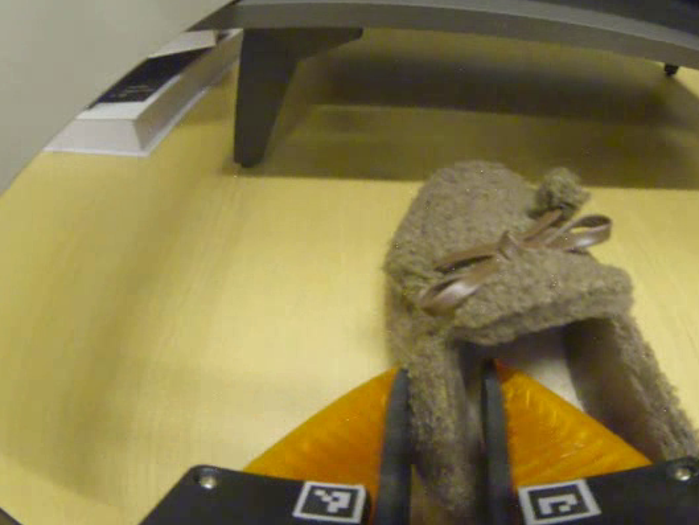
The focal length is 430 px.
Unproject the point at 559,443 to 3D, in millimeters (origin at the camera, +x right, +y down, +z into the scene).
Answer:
(51, 58, 93)

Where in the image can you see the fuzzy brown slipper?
(500, 284)

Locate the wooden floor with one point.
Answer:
[143,298]

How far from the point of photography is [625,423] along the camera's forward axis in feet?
0.412

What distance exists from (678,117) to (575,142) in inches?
7.26

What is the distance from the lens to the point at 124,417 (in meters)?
0.169

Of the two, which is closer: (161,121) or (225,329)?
(225,329)

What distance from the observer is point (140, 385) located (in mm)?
180

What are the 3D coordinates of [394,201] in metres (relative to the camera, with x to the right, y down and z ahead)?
(0.027, -0.042, 0.255)

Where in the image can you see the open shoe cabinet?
(513,0)

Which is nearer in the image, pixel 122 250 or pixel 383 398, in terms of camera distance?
pixel 383 398

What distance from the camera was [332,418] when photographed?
0.399 ft

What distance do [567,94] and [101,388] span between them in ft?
1.525

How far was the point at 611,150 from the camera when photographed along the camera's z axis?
0.292 metres

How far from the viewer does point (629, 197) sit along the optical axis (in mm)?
256

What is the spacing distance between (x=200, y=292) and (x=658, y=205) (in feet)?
1.032

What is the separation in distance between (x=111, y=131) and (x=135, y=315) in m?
0.184

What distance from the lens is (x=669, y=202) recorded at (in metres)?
0.252

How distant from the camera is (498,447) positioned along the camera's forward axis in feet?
0.314

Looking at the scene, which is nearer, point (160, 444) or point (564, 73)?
point (160, 444)
